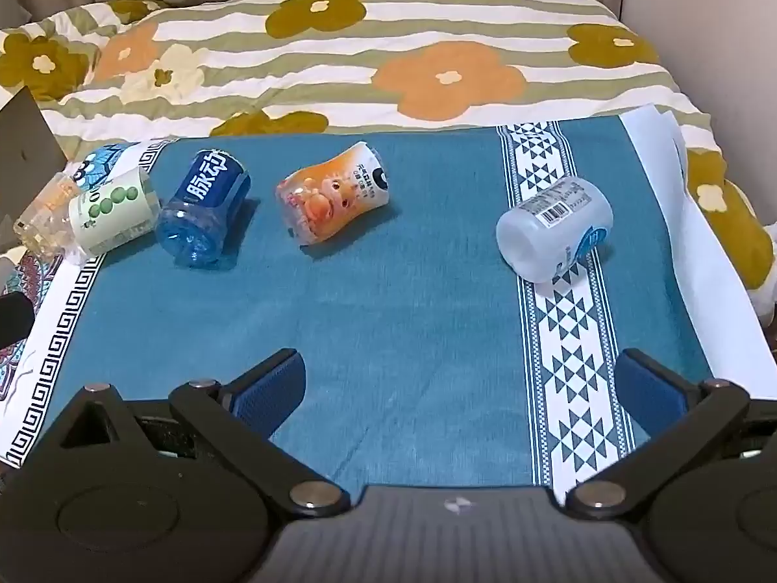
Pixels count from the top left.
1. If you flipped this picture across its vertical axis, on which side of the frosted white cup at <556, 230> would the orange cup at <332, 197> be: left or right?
right
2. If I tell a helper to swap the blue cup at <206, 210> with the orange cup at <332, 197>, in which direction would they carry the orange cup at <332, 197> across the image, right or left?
left
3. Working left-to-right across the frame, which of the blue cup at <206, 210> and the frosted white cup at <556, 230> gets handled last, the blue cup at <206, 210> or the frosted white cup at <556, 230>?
the frosted white cup
